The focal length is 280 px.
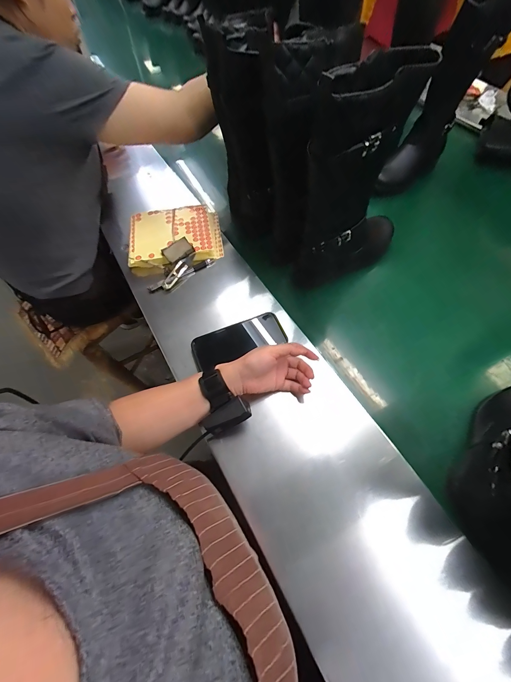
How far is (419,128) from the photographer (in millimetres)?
660

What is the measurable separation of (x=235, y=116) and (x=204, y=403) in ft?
1.858

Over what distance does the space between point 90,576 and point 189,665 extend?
0.076m

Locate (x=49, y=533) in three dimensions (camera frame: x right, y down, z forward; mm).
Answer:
(-125, 116, 170)

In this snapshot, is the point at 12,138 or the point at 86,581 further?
the point at 12,138

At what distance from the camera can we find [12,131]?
1.520 ft

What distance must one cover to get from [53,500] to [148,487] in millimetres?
72

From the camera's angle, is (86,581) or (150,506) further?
(150,506)

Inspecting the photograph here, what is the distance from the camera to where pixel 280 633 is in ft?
0.702

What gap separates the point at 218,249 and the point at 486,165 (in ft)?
2.661

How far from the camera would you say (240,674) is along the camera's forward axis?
0.179 m

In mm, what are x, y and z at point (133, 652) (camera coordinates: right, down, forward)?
(-66, 168, 152)

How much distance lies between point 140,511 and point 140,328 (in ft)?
4.298

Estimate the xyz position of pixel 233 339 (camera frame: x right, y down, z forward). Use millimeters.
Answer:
(-43, -3, 546)

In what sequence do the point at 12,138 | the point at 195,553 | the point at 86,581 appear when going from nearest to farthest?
the point at 86,581 → the point at 195,553 → the point at 12,138

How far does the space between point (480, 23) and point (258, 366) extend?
0.716 m

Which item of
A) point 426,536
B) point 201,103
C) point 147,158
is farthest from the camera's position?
point 147,158

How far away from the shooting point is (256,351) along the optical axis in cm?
43.5

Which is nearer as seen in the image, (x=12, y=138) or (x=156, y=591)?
(x=156, y=591)

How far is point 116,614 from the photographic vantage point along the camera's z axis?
0.158 m

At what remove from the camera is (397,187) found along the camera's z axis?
29.93 inches

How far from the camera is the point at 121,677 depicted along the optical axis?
142 mm

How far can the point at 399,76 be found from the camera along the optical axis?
12.71 inches
